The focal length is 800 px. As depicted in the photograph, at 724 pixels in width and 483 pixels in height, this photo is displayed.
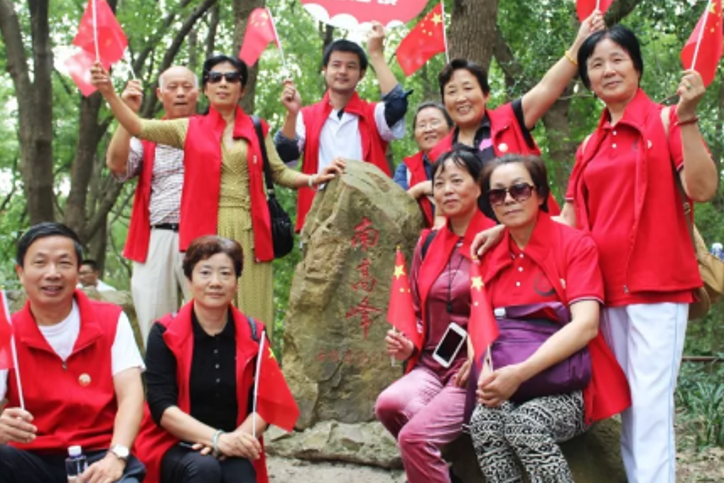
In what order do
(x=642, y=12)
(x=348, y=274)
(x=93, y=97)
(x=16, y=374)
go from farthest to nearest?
(x=93, y=97)
(x=642, y=12)
(x=348, y=274)
(x=16, y=374)

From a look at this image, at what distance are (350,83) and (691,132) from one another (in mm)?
2372

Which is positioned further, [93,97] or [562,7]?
[93,97]

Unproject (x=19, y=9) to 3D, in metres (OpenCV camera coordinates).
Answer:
(-6.57, -4.46, 15.38)

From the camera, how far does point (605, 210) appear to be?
3.55 metres

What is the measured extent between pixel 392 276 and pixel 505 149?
1.15 m

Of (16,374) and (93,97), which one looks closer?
(16,374)

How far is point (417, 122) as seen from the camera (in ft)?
15.9

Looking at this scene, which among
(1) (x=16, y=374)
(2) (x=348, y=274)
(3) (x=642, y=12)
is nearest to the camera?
(1) (x=16, y=374)

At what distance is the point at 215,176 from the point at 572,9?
5.31 meters

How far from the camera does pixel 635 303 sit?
3.41 meters

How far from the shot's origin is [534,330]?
3.48 m

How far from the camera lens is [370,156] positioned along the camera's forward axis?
5.30 m

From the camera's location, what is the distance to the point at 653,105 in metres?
3.49

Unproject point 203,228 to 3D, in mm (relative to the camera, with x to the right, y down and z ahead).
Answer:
(-881, -71, 4469)

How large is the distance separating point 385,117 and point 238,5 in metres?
4.02

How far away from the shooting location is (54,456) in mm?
3266

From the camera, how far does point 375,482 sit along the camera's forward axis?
427 cm

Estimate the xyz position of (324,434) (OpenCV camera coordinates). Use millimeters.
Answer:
(-213, 1114, 4650)

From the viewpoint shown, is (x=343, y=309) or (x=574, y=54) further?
(x=343, y=309)

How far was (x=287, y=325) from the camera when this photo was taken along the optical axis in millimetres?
4956

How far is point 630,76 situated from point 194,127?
240 cm

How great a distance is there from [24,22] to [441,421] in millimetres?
14026
